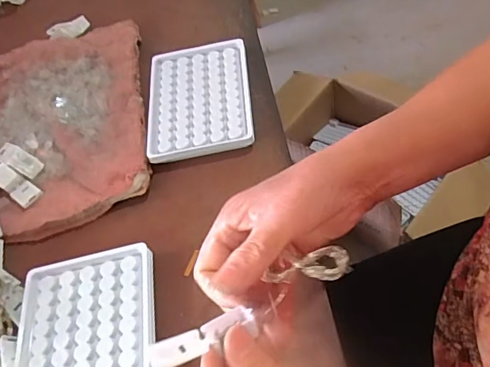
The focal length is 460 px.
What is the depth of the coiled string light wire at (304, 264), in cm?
26.6
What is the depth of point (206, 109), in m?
0.42
